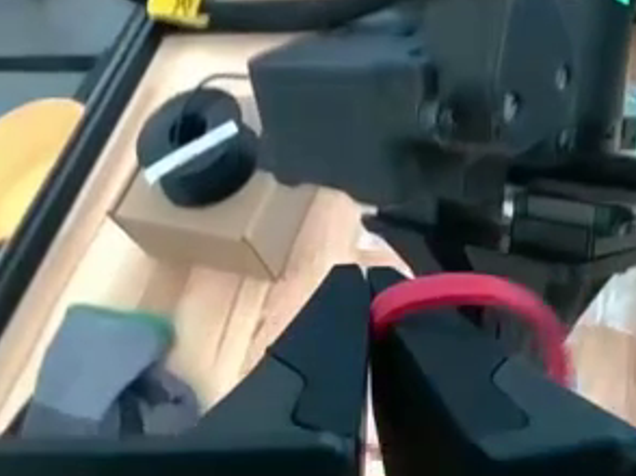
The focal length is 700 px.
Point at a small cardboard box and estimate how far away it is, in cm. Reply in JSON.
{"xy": [230, 236], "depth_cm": 40.3}
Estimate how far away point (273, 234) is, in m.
0.421
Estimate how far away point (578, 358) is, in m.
0.350
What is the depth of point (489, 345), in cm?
7.6
